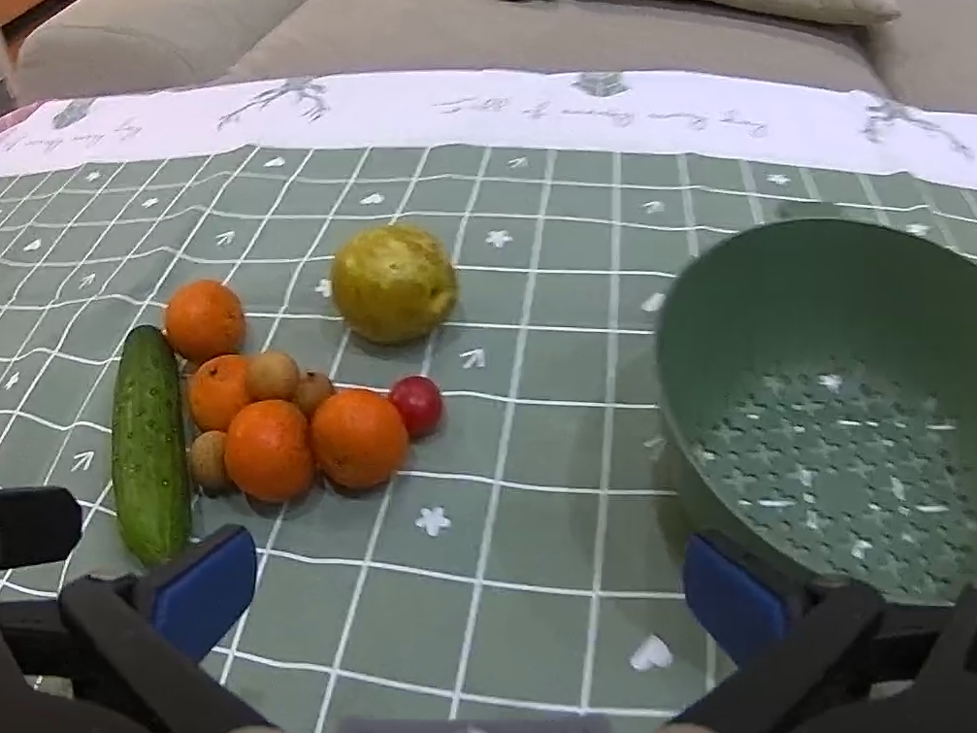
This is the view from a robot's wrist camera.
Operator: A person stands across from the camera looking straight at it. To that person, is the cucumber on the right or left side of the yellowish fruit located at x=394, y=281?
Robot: right
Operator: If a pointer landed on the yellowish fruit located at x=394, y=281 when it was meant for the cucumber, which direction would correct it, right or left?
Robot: left
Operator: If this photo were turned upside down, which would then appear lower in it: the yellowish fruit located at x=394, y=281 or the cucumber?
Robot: the yellowish fruit
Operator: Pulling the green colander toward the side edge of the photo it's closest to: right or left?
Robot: right
